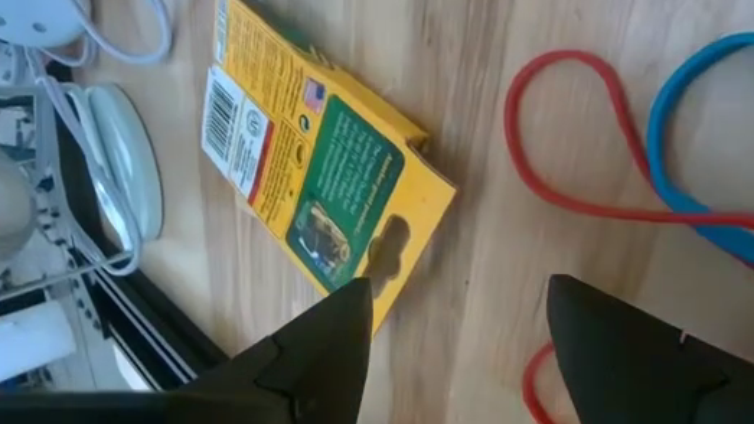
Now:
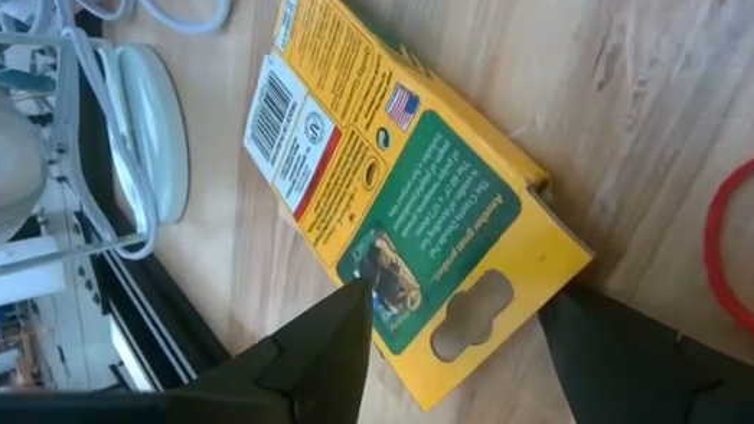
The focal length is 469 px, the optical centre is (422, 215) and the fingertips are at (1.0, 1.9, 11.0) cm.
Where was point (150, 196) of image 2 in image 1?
[131, 216]
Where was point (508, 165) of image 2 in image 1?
[392, 128]
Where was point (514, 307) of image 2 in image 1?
[412, 242]
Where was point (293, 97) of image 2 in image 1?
[234, 100]
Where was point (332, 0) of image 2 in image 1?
[251, 16]
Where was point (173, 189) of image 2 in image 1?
[150, 207]
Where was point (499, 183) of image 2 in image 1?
[388, 144]
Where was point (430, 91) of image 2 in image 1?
[331, 79]
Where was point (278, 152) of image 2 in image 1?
[230, 149]
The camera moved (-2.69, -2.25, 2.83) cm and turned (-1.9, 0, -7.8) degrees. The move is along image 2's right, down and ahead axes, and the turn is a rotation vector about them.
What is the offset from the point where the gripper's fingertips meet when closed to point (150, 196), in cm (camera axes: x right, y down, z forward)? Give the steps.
Match in image 1: (131, 216)
Lens distortion: small
Corrected for the turn = (131, 216) rotated by (1.9, 0, 7.8) degrees = (134, 161)
Disparity in y = 161 − 196 = -35 px
Pixels from centre = 161 − 215 = -54 px
Depth = (focal length × move down − pixels from centre × move ahead) / disparity = (469 × (-2.25) − (-54) × 2.83) / (-35) = (-1055.25 − (-152.82)) / (-35) = -902.43 / (-35) = 25.8 cm
Right of the camera ≈ -15.1 cm
Down from the camera ≈ -1.0 cm
Offset = (right, down, depth) − fingertips = (-15.1, -1.0, 25.8) − (1.0, 1.9, 11.0) = (-16.1, -2.9, 14.8) cm
Would the fingertips close on that exact spot? no
